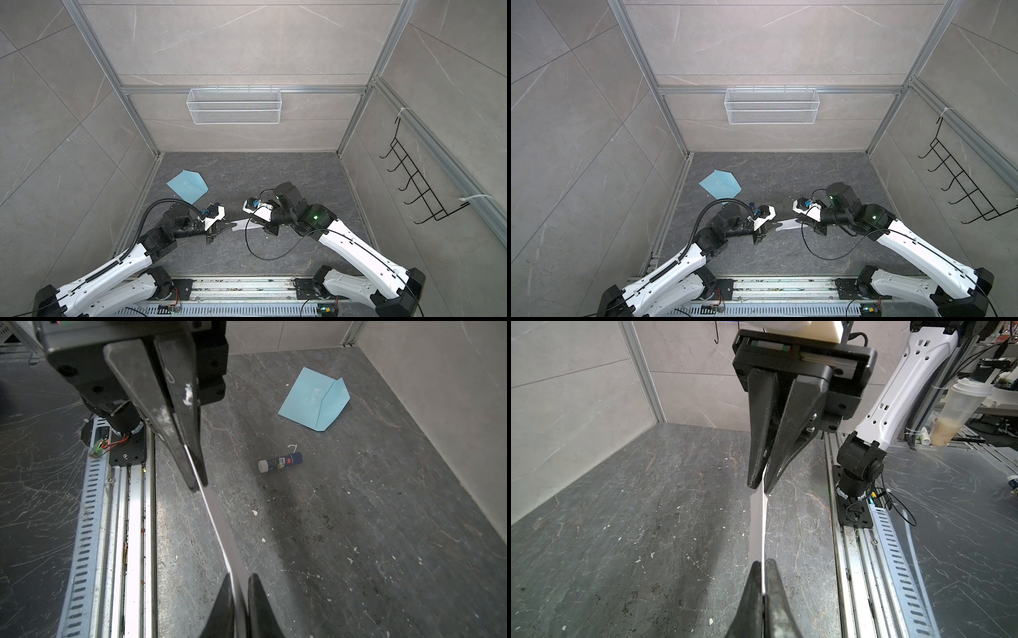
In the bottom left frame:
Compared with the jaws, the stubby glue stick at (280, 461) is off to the right.
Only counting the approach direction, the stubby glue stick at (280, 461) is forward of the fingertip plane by 11.8 inches.
